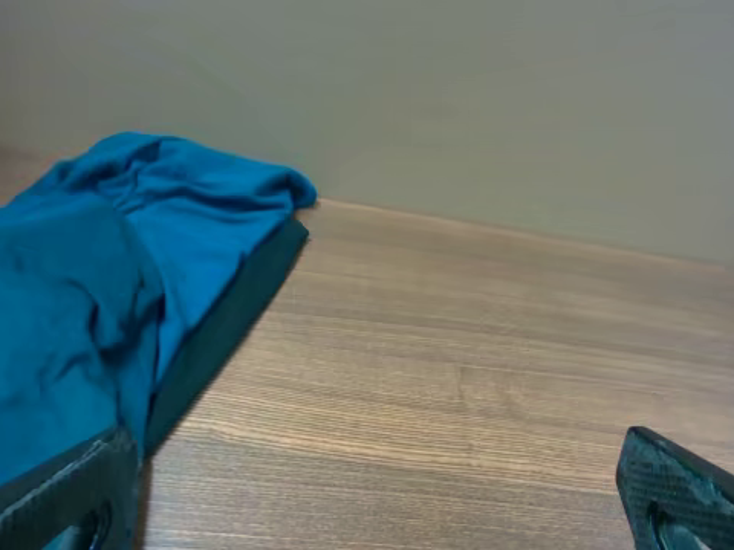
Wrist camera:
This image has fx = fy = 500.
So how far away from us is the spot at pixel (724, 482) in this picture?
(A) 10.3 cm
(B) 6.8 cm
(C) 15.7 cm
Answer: (B)
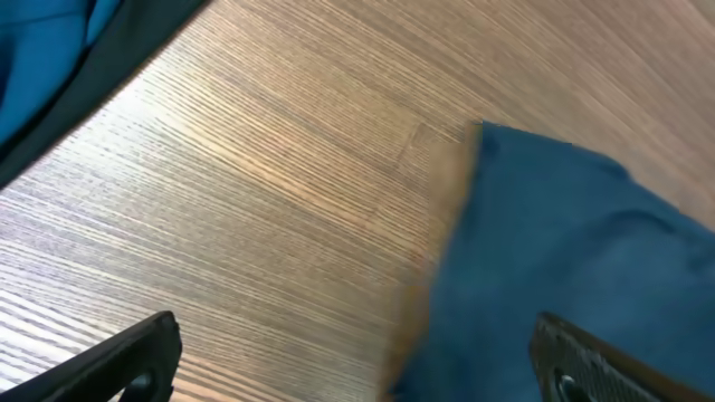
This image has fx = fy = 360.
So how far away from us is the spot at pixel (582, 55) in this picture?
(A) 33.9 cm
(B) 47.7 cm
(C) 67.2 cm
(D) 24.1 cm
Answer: (A)
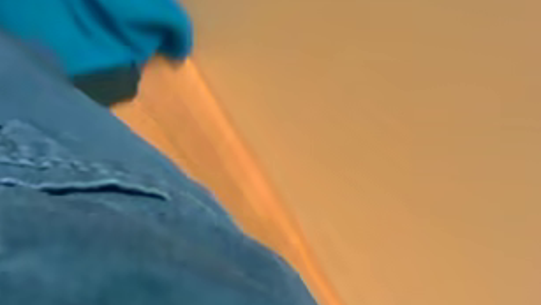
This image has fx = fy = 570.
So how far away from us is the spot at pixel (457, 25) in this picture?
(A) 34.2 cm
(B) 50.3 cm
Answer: (B)
